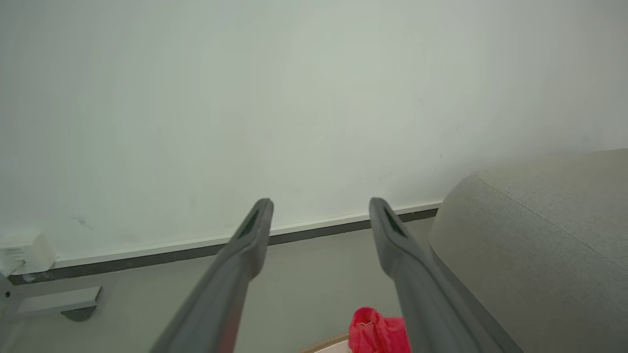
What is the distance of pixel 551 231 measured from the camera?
0.381 m

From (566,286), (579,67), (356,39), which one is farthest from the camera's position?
(579,67)

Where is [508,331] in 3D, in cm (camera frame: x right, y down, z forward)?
(37.0, 27.9, 43.9)

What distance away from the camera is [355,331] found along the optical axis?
39.8cm

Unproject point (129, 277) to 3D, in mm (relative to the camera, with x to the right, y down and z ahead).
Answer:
(-515, 252, 643)

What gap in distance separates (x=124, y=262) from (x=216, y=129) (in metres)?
0.472

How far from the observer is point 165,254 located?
2.210ft

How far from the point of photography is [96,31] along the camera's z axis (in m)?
0.408

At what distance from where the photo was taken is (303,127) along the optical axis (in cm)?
60.5

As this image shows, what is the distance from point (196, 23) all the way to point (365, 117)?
42.6 cm

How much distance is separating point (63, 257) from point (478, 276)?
3.336 ft

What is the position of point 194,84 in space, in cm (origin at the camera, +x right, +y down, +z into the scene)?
(-25.2, -21.5, 49.4)

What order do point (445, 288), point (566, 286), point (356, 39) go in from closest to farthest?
1. point (445, 288)
2. point (566, 286)
3. point (356, 39)

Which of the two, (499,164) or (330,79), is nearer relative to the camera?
(330,79)

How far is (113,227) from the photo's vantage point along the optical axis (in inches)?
23.58

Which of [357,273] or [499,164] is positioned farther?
[499,164]

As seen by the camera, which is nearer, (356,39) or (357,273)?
(356,39)

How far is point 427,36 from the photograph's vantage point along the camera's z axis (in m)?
0.570

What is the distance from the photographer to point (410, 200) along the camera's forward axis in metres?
0.839

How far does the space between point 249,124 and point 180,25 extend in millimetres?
226

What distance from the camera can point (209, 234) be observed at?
68.9 cm

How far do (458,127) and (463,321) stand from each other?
2.699ft

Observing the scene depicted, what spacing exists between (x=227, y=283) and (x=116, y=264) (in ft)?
2.644
